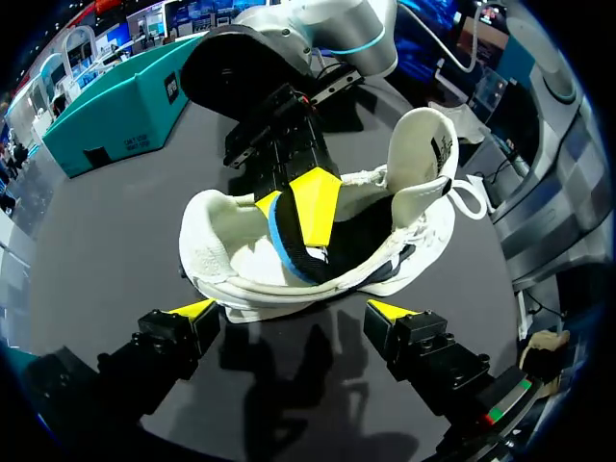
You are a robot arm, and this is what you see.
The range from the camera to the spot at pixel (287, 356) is 16.0 cm.
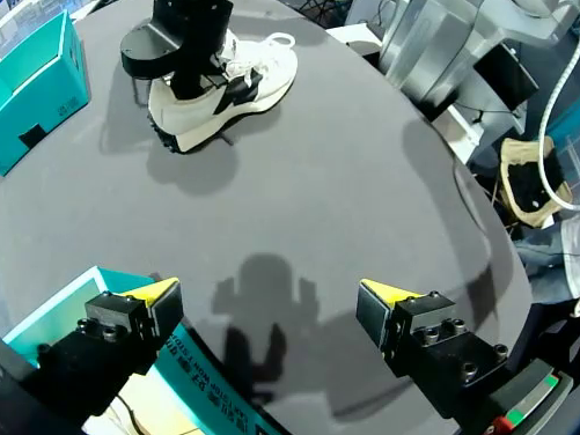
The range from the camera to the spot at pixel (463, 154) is 77.0 cm.
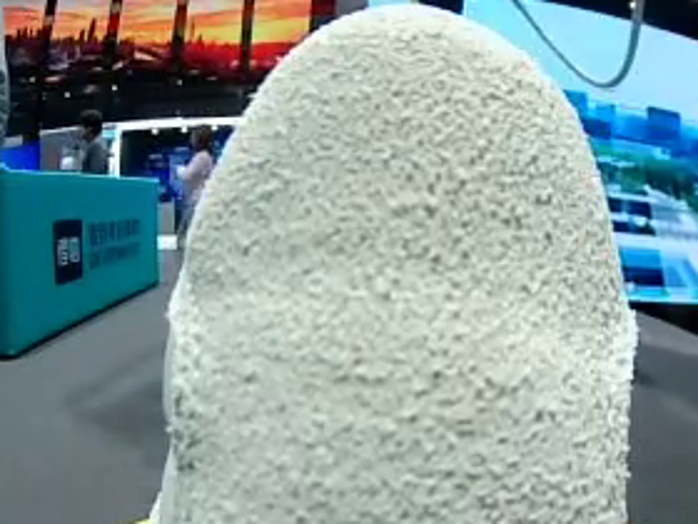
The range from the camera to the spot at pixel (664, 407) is 26.3 cm.
